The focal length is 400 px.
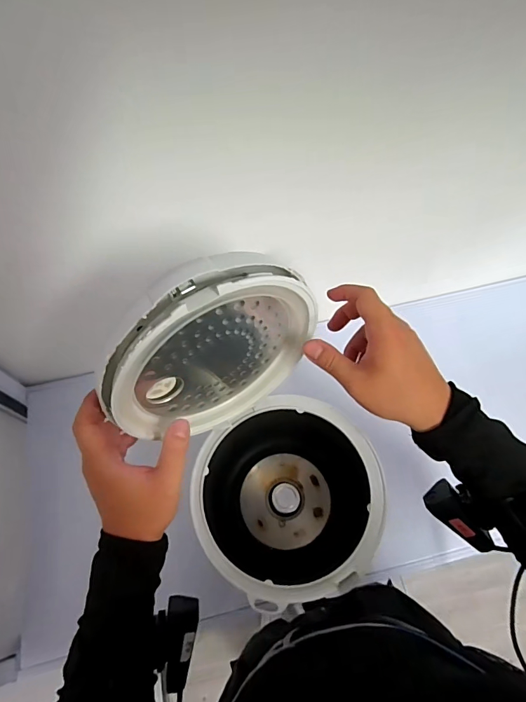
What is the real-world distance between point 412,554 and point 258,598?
285mm

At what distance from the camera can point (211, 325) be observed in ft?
1.090

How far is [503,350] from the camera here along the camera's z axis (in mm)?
857

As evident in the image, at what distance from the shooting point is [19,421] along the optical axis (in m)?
0.671

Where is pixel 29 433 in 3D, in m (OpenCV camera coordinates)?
(-0.396, 0.139, 0.682)

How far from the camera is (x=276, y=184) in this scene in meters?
0.816

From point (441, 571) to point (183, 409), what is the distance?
1.382 m

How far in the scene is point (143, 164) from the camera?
701 mm

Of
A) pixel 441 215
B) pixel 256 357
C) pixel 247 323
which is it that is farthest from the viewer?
pixel 441 215

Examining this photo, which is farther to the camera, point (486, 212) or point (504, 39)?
point (486, 212)

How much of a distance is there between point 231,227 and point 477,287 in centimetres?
53.5

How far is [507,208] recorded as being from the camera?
0.792m

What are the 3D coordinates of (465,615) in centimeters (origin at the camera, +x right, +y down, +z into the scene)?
(66.5, 86.7, 132.0)

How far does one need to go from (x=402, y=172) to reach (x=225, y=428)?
2.337ft

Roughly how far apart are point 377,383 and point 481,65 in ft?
2.248

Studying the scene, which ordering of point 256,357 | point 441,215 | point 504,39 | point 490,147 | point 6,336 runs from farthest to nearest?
point 441,215, point 490,147, point 504,39, point 6,336, point 256,357

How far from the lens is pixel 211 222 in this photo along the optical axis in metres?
0.837

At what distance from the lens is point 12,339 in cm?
60.0

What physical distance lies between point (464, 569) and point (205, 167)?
1.463 metres

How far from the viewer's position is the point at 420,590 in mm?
1373

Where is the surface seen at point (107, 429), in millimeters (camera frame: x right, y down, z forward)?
(-142, 71, 367)
